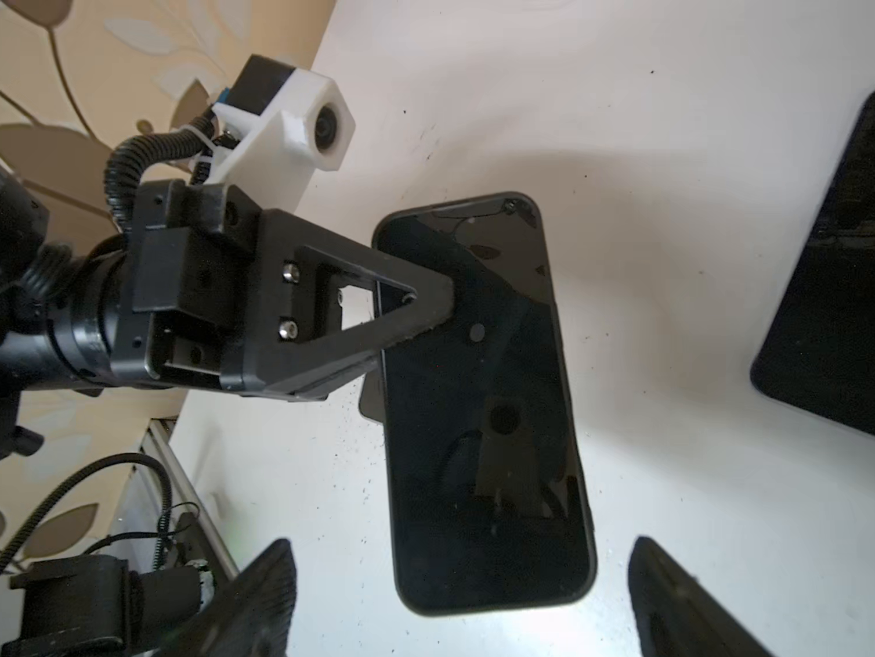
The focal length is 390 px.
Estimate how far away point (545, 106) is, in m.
0.30
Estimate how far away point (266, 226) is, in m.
0.15
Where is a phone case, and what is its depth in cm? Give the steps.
Pixel: (494, 609)
Opposite edges: (384, 423), (570, 392)
Size in pixels = √((570 - 384)² + (423 - 392)²) = 189 px
Physical size ≈ 7.3 cm
Depth = focal length · physical size / size in pixels = 390 · 7.3 / 189 = 15.1 cm
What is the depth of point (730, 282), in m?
0.21
